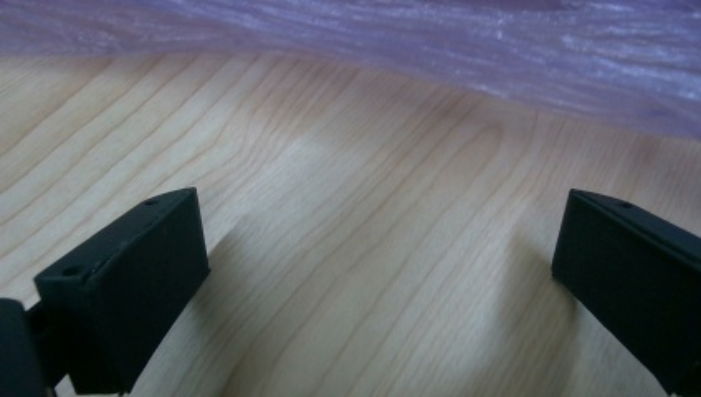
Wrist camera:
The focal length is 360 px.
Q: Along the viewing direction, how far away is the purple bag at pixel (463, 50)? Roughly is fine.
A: 13 cm
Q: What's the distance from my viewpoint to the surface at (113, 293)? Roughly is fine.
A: 5 cm
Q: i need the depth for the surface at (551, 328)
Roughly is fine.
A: 9 cm
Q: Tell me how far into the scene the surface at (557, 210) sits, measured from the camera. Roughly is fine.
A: 10 cm
